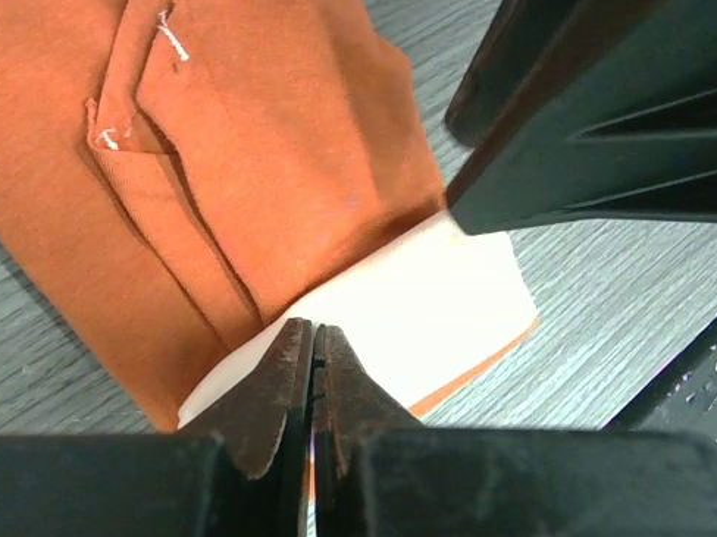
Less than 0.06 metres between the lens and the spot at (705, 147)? no
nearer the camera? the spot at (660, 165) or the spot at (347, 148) the spot at (660, 165)
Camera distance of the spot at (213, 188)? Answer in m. roughly 0.139 metres
